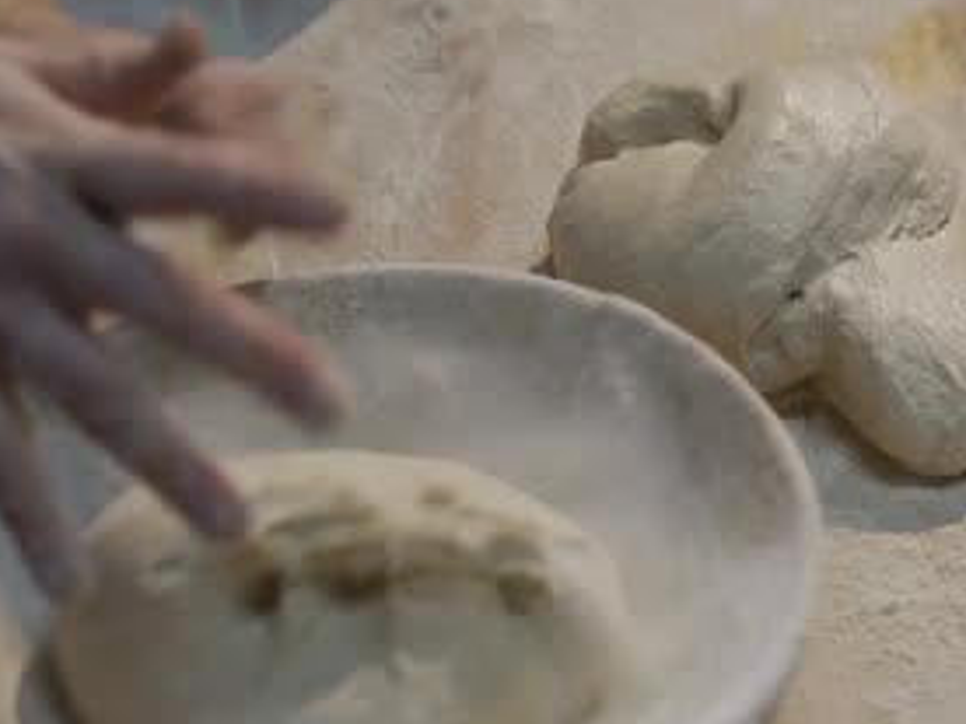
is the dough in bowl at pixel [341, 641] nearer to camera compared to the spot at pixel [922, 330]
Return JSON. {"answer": true}
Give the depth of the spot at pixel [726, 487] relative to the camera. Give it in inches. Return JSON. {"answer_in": 35.1}
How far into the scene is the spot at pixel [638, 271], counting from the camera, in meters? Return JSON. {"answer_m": 1.103}
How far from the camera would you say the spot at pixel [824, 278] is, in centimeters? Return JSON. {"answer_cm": 110.3}
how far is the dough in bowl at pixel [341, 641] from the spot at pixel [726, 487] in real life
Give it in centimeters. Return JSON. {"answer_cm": 13.8}
